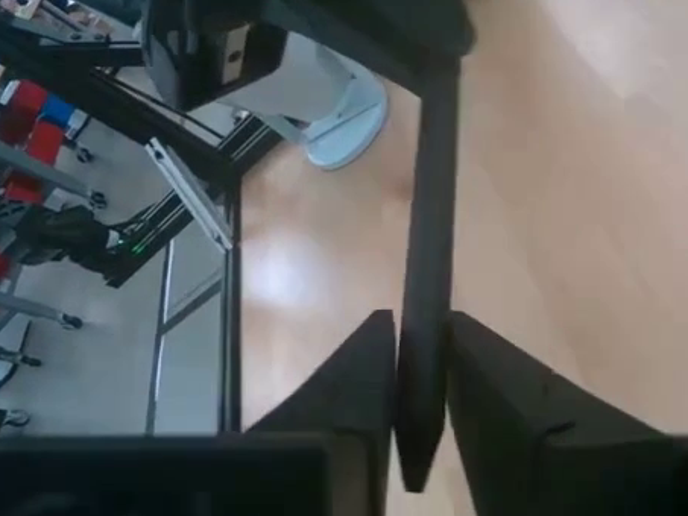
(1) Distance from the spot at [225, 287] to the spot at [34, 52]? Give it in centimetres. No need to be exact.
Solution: Just about 28 cm.
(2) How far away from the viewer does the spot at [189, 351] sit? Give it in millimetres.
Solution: 545 mm, roughly.
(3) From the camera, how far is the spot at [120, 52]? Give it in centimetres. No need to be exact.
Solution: Approximately 51 cm.
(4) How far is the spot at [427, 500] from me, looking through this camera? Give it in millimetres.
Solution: Approximately 280 mm.
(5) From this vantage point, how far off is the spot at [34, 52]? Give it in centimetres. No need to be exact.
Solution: The depth is 48 cm.
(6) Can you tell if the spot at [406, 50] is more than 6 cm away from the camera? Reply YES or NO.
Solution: YES.
